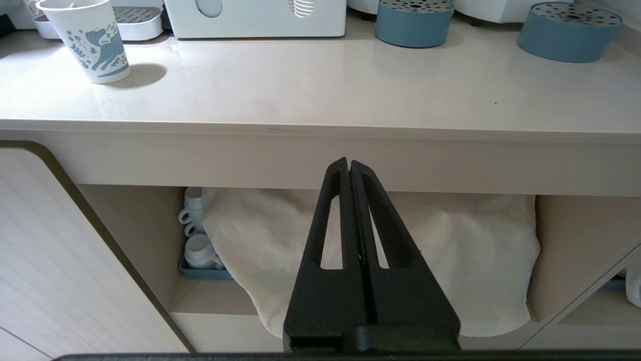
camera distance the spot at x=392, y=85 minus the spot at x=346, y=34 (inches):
-5.1
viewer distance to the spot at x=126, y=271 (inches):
21.8
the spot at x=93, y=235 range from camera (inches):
19.1
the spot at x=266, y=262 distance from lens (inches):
26.9
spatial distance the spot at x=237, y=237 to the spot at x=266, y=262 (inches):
3.2
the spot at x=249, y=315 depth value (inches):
27.5
